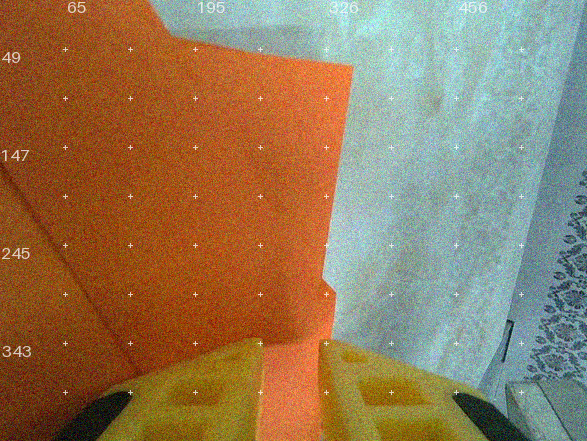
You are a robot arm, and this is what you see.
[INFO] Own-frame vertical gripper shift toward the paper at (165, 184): Up
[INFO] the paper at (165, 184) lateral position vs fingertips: Left: 0.9 inches
